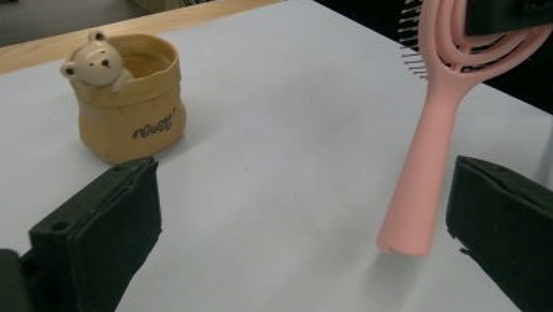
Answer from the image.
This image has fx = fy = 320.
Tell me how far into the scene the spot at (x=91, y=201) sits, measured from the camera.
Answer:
approximately 2.6 inches
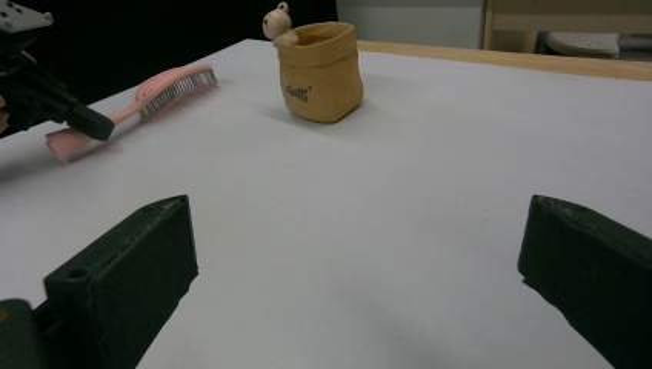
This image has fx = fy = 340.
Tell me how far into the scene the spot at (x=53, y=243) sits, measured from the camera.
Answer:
approximately 10.3 inches
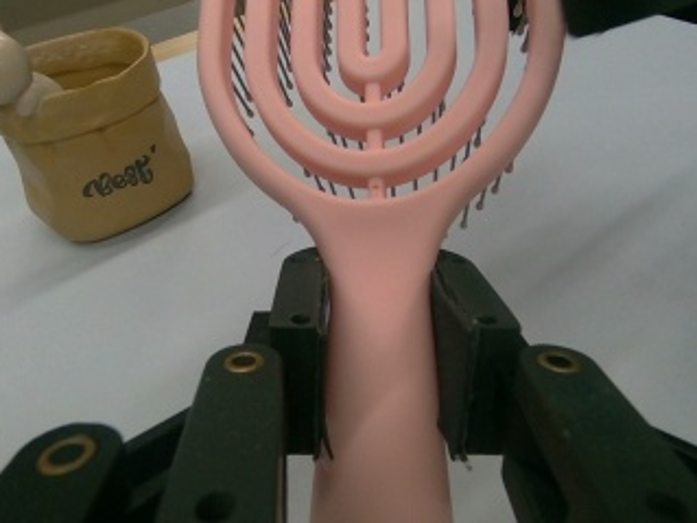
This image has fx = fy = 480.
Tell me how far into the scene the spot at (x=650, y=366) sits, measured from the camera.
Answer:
approximately 7.0 inches
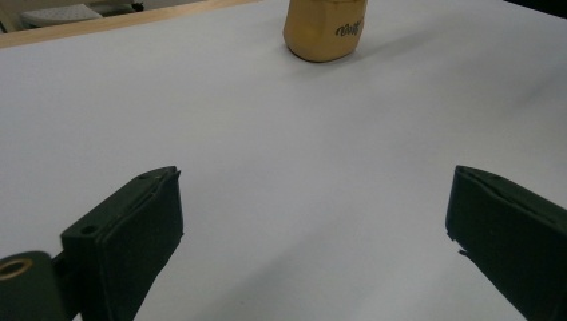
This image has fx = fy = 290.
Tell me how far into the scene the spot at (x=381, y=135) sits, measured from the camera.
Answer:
approximately 9.0 inches
